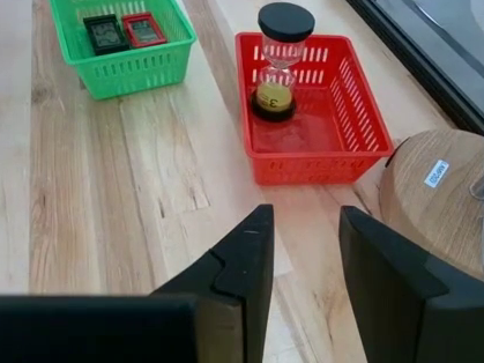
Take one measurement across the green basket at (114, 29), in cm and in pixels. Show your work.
Real span ≈ 11.4 cm
Opposite edges: (59, 41), (182, 15)
Span in the image = √((182 − 59)² + (41 − 15)²) = 126 px
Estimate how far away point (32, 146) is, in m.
0.318
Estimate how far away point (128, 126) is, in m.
0.343
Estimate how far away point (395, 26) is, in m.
0.473
